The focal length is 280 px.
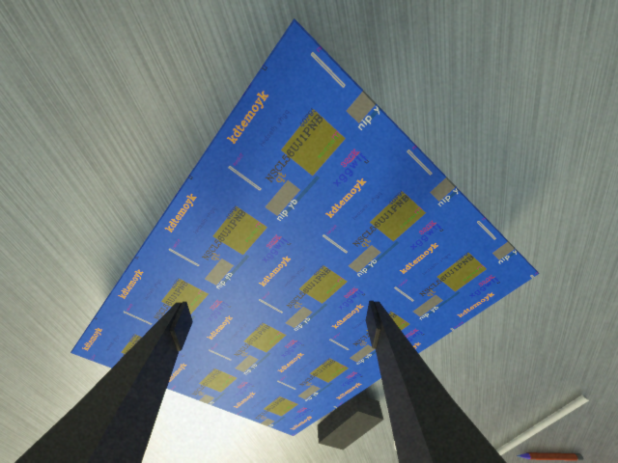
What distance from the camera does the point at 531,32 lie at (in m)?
0.15

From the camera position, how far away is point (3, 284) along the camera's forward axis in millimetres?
212

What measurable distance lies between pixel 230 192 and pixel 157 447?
14.64 inches

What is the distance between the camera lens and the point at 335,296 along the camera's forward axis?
0.17 meters

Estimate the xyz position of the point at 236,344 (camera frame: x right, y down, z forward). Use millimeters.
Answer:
(-50, 77, 193)

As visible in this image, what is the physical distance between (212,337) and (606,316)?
34.2 cm

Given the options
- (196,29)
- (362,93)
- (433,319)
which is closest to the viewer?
(362,93)

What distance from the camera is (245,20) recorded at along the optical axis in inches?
5.48

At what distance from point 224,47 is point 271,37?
0.03 metres

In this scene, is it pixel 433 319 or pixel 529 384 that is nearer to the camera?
pixel 433 319

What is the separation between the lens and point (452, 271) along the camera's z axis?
16.9cm

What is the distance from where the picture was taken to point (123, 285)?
16.4 centimetres

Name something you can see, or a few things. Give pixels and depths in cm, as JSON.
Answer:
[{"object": "block", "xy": [350, 422], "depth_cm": 29.4}, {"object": "box", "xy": [304, 250], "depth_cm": 15.7}, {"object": "pen", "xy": [551, 456], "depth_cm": 38.7}]

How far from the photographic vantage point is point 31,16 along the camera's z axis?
0.443 feet

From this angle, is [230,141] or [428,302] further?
[428,302]

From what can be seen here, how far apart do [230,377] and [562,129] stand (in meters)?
0.28

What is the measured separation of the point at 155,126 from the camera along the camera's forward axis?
0.530 ft

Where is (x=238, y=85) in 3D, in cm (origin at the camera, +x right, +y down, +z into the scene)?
(-3.8, -7.9, 15.3)
